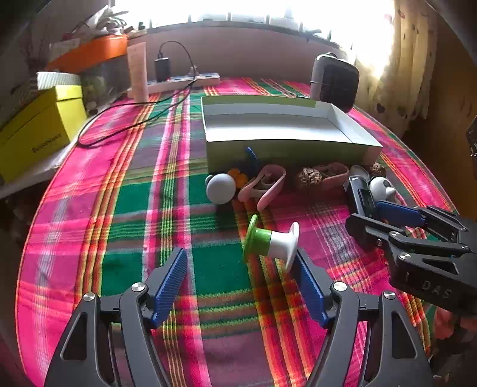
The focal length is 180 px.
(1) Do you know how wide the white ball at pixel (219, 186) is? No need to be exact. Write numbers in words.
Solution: twenty-four millimetres
